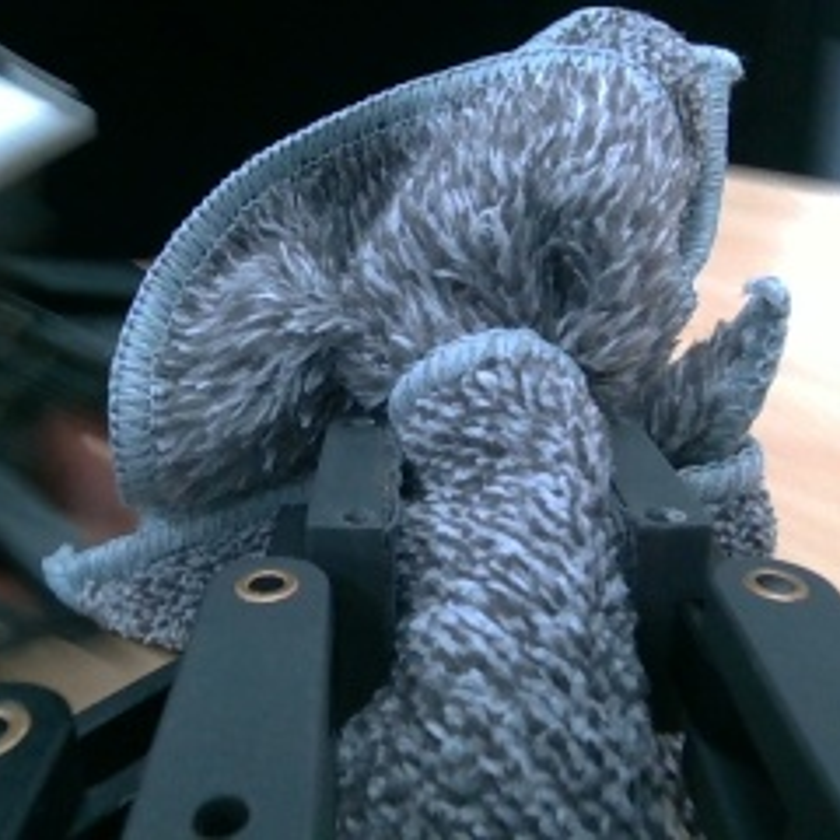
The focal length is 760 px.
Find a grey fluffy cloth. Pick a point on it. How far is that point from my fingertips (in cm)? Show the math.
Where the fingertips would meet: pixel (474, 464), depth ≈ 11.2 cm
Grey fluffy cloth: pixel (435, 271), depth ≈ 11.4 cm
Ahead = object depth - fingertip depth = 11.4 - 11.2 = 0.2 cm
Right of the fingertips ≈ -0.6 cm
Down from the fingertips ≈ -2.9 cm
Straight-line distance = sqrt(ahead^2 + right^2 + down^2) = sqrt(0.2^2 + (-0.6)^2 + (-2.9)^2) = 3.0 cm
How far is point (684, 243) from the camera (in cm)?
12.4
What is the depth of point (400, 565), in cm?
8.5
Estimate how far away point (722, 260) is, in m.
0.446
